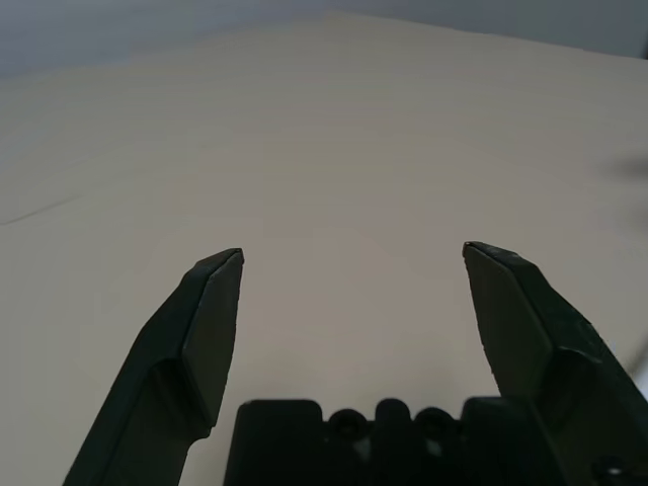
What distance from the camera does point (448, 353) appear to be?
223 mm

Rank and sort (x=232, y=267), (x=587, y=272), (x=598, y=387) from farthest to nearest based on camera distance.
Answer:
(x=587, y=272)
(x=232, y=267)
(x=598, y=387)

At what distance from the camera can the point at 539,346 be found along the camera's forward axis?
0.274ft

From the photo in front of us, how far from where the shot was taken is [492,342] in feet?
0.353

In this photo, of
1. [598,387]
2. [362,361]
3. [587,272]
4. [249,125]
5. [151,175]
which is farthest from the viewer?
[249,125]

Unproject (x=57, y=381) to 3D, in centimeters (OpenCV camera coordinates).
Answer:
(-15.0, 7.6, 22.1)

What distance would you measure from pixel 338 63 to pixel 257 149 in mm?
334

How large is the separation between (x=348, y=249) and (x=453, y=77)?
433 millimetres

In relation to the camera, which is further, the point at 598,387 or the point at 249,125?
the point at 249,125

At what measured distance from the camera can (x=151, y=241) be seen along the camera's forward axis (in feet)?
1.043

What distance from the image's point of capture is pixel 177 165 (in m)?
0.421

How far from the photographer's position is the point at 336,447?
0.062 meters

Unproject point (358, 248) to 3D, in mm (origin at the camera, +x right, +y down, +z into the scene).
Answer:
(25, 3, 298)

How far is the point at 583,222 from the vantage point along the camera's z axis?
0.313 m

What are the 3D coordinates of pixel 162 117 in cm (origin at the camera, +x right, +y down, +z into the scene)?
(-21.7, -17.0, 53.3)

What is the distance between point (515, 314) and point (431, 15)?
1.066 meters

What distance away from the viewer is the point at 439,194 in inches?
13.80

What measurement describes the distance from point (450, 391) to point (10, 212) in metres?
0.404

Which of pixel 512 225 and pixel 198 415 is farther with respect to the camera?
pixel 512 225

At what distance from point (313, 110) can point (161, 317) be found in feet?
1.555

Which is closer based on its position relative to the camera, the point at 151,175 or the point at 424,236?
the point at 424,236

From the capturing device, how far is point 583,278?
0.876 feet

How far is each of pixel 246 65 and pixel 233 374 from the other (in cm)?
63.9
